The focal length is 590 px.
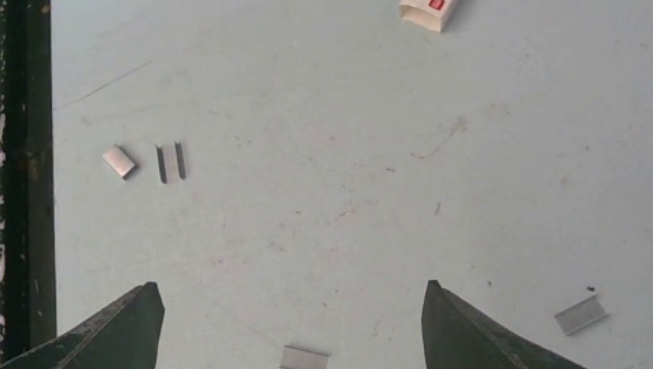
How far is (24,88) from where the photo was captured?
41.8cm

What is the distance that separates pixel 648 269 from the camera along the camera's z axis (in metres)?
0.341

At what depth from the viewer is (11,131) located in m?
0.402

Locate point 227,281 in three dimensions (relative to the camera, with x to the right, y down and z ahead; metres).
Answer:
(-0.061, 0.060, 0.355)

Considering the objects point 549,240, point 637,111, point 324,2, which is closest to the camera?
point 549,240

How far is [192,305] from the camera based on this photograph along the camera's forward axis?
1.153ft

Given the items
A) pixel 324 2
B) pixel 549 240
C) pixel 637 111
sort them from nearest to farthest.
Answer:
1. pixel 549 240
2. pixel 637 111
3. pixel 324 2

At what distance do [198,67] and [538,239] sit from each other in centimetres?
24.5

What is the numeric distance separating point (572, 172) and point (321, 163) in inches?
5.95

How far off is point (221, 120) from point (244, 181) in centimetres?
4.7

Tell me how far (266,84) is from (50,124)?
0.154 meters

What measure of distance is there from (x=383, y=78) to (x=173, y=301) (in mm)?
194

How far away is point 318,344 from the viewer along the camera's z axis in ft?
1.111

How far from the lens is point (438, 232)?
35.6 centimetres

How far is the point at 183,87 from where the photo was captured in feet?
1.318

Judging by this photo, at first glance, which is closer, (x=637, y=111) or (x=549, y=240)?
(x=549, y=240)

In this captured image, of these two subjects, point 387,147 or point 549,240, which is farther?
point 387,147

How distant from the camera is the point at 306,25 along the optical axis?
410mm

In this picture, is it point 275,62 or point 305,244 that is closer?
point 305,244

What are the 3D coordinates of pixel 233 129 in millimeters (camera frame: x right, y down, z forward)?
(-61, -35, 389)

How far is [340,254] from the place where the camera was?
356 millimetres

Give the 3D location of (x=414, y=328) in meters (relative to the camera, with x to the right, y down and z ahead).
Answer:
(0.051, 0.083, 0.338)
